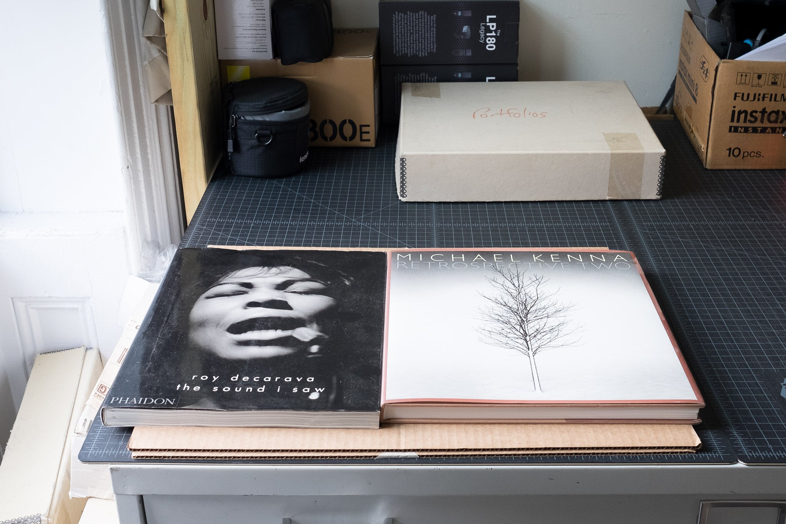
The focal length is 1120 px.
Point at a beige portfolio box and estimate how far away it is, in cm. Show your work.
Location: (525, 143)
Edges: (400, 140), (662, 148)
Size in pixels = sqrt((662 - 400)^2 + (148 - 140)^2) = 262 px
Actual size ≈ 38.9 cm
Depth = focal length * actual size / size in pixels = 1120 * 38.9 / 262 = 166.3 cm
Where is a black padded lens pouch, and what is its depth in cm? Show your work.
Location: (266, 126)
Edges: (266, 177), (268, 78)
Size in pixels = sqrt((268 - 266)^2 + (177 - 78)^2) = 99 px
Actual size ≈ 15.2 cm
Depth = focal length * actual size / size in pixels = 1120 * 15.2 / 99 = 172.0 cm
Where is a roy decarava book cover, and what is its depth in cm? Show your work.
Location: (260, 333)
Edges: (123, 361), (383, 312)
Size in pixels = sqrt((383 - 123)^2 + (361 - 312)^2) = 265 px
Actual size ≈ 30.3 cm
Depth = focal length * actual size / size in pixels = 1120 * 30.3 / 265 = 128.1 cm
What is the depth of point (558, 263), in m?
1.414
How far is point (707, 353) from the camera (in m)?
1.316
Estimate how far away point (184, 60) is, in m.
1.646
